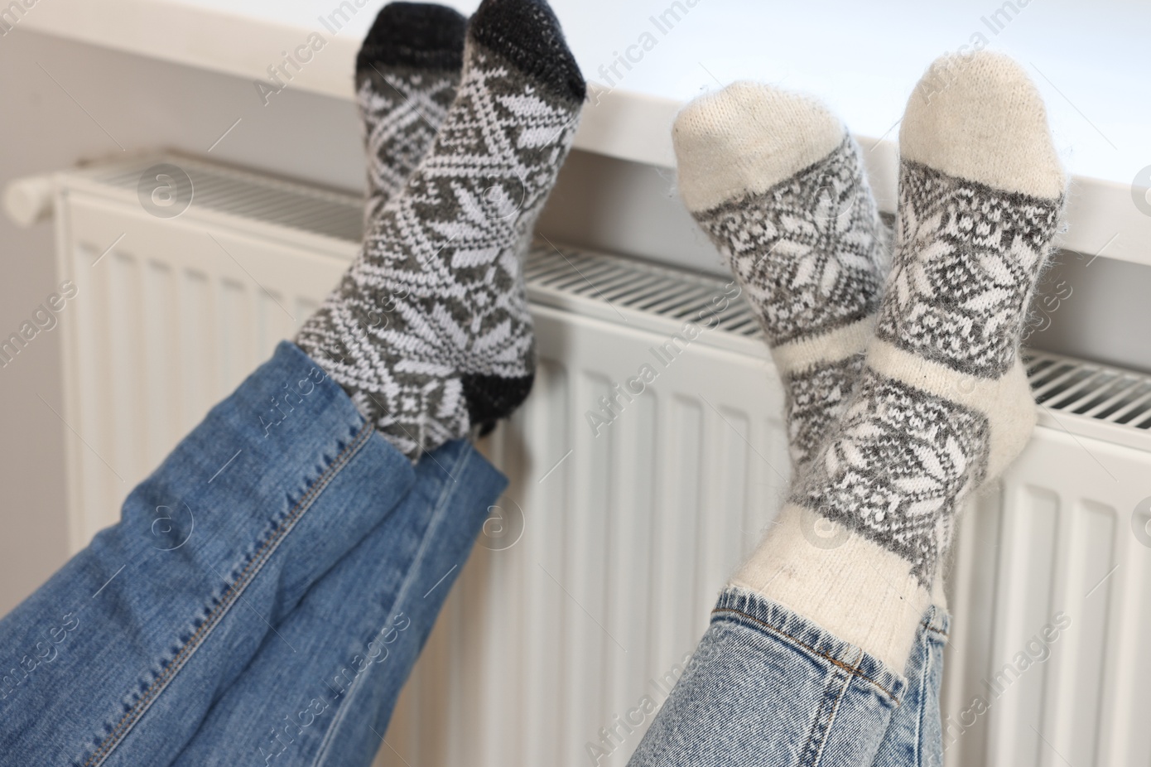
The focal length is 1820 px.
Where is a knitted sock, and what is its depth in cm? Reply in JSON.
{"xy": [929, 361], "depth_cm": 98.4}
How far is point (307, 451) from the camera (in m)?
1.045
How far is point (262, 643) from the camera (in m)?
1.052
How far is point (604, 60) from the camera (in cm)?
111.0
